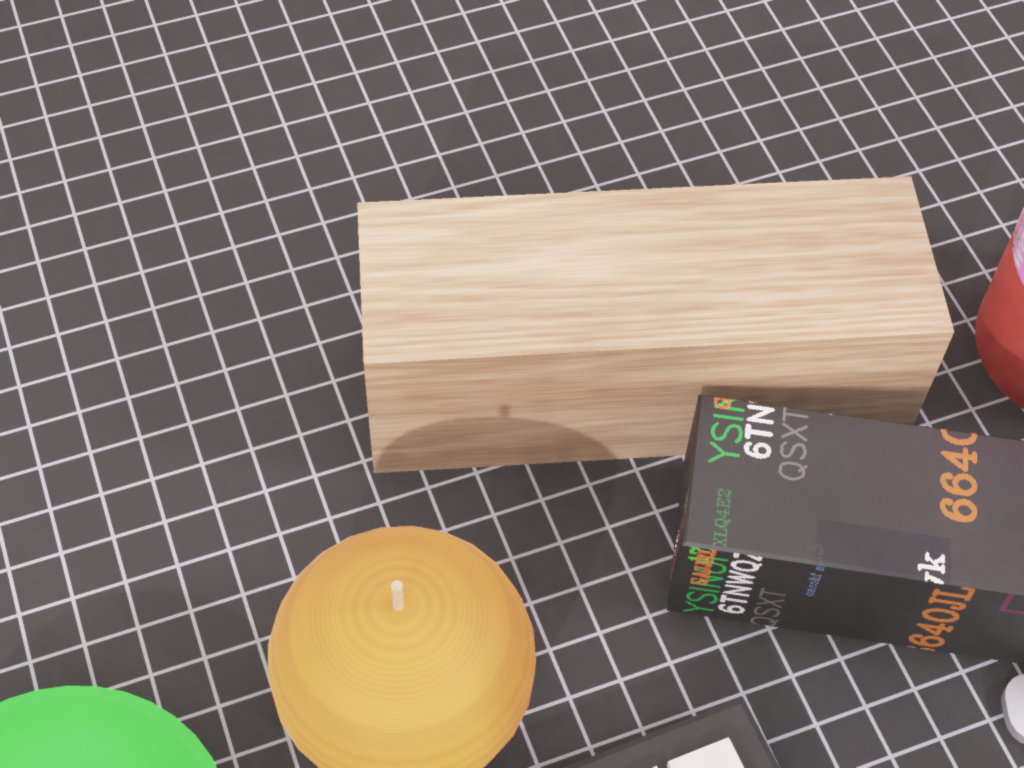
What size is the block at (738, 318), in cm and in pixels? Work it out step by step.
Actual size ≈ 14.8 cm
Edge pixels: (363, 338), (947, 308)
Size in the image = sqrt((947 - 363)^2 + (338 - 308)^2) = 585 px
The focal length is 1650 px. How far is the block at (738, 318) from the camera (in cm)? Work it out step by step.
Distance = focal length * actual size / size in the image = 1650 * 14.8 / 585 = 41.7 cm
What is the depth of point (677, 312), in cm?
41.8
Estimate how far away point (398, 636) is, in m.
0.363
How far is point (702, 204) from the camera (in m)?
0.437
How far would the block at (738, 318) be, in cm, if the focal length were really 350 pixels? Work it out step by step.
Distance = focal length * actual size / size in the image = 350 * 14.8 / 585 = 8.9 cm
